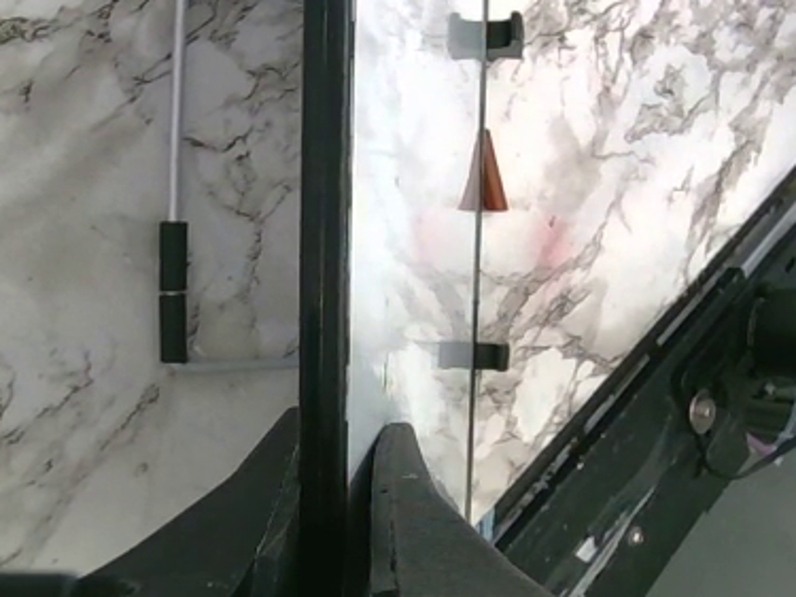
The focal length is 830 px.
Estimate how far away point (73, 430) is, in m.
0.303
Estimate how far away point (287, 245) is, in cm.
35.1
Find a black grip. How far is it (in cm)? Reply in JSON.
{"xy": [170, 230], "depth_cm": 31.0}
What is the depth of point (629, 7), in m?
0.477
